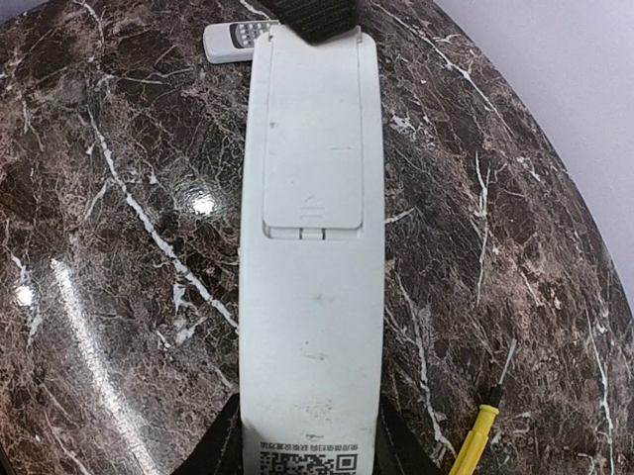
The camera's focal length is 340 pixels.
1. Work out how far the point at (23, 291) is from the camera's viewpoint.
A: 0.436 m B: 0.201 m
B
2. For this image, determine the depth of the point at (431, 108).
A: 0.343 m B: 0.671 m C: 0.175 m D: 1.313 m
A
3. Checking: how far is the point at (142, 268) from my camera right now?
A: 0.231 m B: 0.138 m
A
4. How far does the camera sit from the point at (526, 128)?
A: 0.139 m B: 0.379 m C: 0.230 m
B
